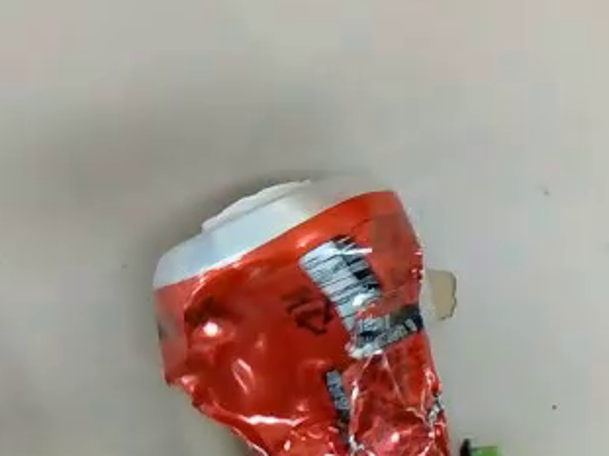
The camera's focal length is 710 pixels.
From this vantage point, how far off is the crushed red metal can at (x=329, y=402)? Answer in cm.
12.7 cm
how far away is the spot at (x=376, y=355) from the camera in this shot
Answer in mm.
126 mm
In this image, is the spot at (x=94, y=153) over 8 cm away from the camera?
yep
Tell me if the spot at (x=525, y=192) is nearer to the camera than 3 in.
nope
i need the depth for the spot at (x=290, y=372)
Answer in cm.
12.9 cm
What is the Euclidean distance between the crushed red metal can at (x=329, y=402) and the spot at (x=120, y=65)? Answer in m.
0.095 m
